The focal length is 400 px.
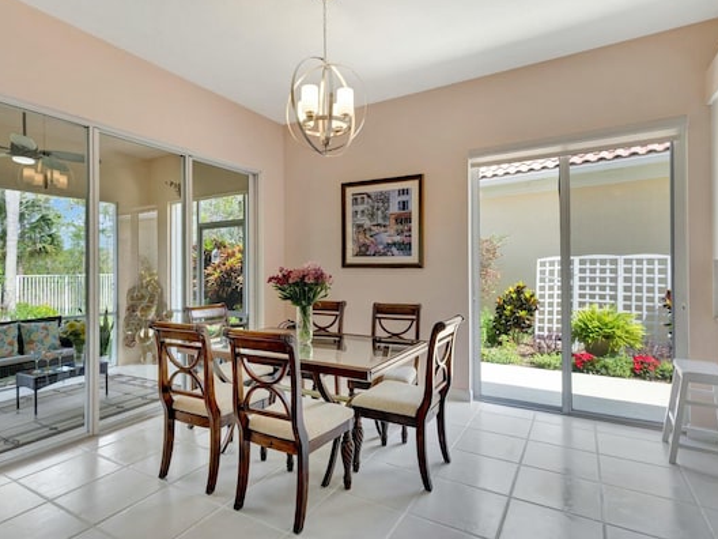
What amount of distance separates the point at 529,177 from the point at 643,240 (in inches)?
41.4

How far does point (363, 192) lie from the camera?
4.30 metres

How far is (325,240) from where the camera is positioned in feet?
15.0

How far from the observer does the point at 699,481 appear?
2410mm

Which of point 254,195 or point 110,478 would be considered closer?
point 110,478

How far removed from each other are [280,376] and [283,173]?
3.46m

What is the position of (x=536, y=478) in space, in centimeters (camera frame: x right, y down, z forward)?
(107, 126, 242)

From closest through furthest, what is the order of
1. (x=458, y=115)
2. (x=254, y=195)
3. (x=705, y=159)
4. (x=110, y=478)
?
(x=110, y=478), (x=705, y=159), (x=458, y=115), (x=254, y=195)

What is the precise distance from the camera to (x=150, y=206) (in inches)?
137

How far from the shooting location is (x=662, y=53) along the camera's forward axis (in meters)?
3.09

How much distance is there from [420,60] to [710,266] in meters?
2.71

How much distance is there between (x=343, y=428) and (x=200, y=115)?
323 centimetres

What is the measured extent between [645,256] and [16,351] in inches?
189

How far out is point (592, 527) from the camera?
1.97 m

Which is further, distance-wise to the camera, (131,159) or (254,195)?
(254,195)

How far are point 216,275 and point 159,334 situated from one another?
190cm

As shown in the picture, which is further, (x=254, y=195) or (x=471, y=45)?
(x=254, y=195)

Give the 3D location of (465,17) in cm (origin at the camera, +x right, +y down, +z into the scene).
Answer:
(75, -178, 285)

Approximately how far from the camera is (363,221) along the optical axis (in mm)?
4302

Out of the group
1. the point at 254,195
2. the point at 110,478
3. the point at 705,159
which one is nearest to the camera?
the point at 110,478

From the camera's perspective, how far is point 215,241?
4076 mm

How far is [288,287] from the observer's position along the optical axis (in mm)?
2721

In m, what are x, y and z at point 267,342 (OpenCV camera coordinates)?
(-0.44, 0.35, 1.87)
